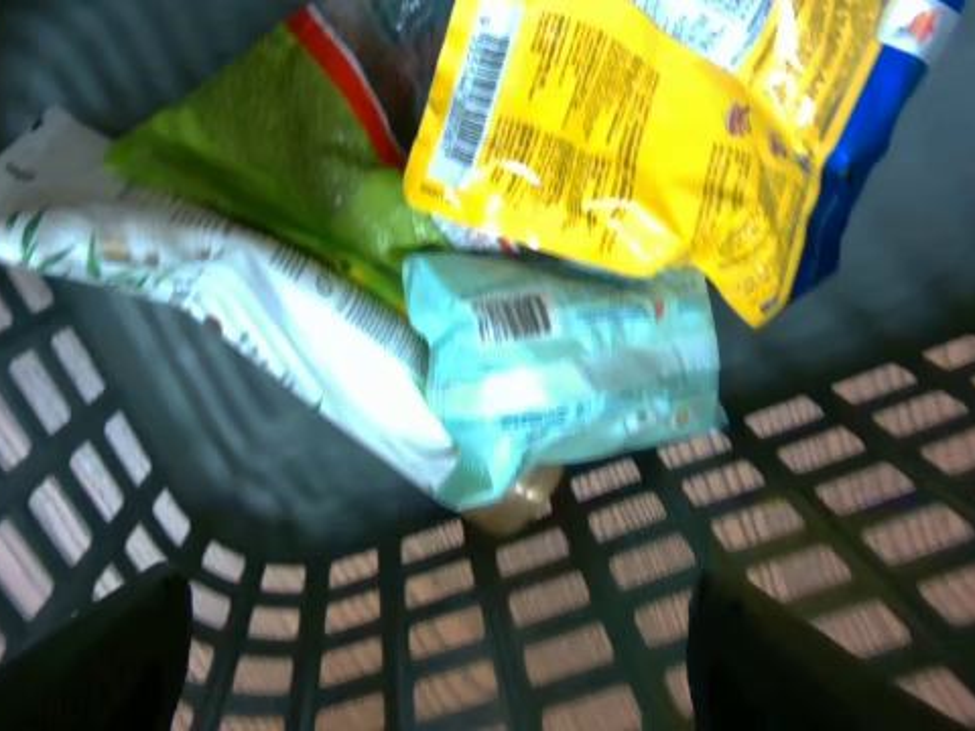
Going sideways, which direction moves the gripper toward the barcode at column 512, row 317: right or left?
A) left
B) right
B) right
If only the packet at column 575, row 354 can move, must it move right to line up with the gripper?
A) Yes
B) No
B) No
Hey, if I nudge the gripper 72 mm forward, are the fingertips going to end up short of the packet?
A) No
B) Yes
B) Yes
